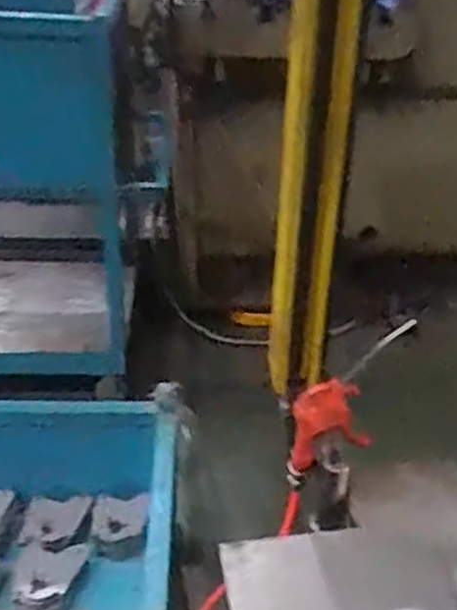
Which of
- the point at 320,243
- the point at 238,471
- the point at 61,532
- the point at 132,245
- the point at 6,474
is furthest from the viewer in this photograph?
the point at 132,245

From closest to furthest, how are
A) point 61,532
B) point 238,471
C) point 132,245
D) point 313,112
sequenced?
1. point 313,112
2. point 61,532
3. point 238,471
4. point 132,245

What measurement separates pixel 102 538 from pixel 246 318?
1.216 m

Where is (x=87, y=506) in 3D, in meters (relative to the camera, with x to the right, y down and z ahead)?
(-0.318, 0.456, 1.669)

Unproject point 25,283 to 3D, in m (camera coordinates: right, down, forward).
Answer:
(-0.666, -0.070, 2.448)

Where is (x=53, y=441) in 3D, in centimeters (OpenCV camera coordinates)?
(-39.9, 31.2, 169.0)

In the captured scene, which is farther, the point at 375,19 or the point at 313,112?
the point at 375,19

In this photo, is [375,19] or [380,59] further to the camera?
[380,59]

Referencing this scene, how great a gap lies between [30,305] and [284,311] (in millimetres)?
1757

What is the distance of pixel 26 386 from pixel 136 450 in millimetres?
755

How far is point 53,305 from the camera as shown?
2.404 meters

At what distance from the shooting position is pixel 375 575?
70.7cm

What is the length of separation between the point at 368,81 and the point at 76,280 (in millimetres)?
1241

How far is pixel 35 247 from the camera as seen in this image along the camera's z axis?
2.588 meters

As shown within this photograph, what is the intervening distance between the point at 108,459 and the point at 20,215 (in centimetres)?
130.8

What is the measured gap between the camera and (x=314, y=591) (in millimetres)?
689

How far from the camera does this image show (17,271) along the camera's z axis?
2520mm

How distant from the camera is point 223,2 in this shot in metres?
2.671

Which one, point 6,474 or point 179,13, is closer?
point 6,474

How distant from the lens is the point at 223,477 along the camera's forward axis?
2242 millimetres

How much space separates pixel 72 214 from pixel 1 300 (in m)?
0.505

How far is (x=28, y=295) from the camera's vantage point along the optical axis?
241.9 cm

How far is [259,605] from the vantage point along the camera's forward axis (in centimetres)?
67.2
